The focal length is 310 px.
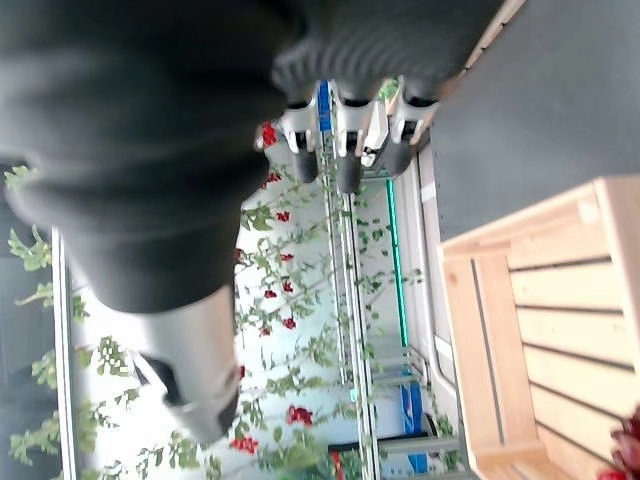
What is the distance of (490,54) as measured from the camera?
0.494m

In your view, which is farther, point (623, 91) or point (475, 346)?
point (475, 346)

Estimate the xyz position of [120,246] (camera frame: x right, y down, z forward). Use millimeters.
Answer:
(-39, -2, 66)

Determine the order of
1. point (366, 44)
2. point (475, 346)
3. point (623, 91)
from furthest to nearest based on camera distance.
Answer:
point (475, 346), point (623, 91), point (366, 44)

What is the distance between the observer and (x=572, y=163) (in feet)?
1.158

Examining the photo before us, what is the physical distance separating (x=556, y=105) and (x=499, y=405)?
377 millimetres

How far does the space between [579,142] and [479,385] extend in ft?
1.018

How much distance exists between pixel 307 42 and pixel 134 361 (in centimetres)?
9.3

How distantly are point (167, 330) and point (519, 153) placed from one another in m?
0.514

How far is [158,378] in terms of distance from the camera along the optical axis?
0.091 metres

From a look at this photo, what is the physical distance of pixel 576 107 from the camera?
346 mm

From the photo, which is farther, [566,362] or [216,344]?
[566,362]

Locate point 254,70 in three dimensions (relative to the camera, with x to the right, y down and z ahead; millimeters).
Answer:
(-10, -35, 60)

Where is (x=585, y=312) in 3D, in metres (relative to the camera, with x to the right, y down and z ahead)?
(0.285, 0.058, 0.321)

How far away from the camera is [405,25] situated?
0.071 meters

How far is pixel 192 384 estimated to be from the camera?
0.095 meters

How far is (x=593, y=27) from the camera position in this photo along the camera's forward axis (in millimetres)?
318

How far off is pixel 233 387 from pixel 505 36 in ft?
1.951

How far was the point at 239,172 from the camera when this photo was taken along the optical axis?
0.068 m

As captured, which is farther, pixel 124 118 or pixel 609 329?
pixel 609 329

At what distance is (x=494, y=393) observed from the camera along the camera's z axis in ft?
1.354

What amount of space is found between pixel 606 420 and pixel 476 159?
0.405m

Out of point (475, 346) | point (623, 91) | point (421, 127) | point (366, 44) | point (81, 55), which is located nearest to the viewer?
point (81, 55)
